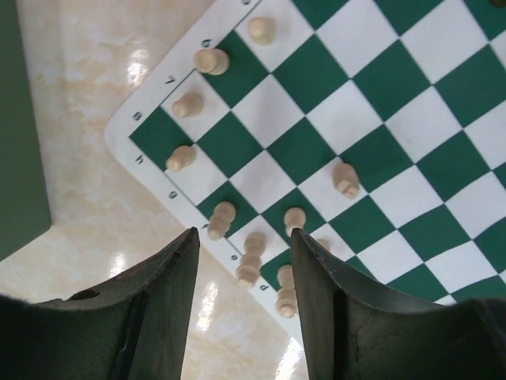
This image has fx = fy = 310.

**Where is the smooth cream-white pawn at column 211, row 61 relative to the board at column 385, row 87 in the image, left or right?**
left

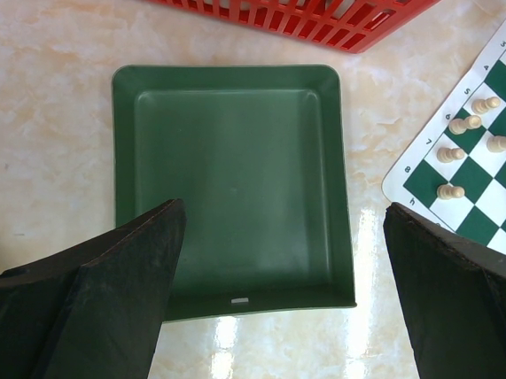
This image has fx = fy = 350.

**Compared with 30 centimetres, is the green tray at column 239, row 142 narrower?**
yep

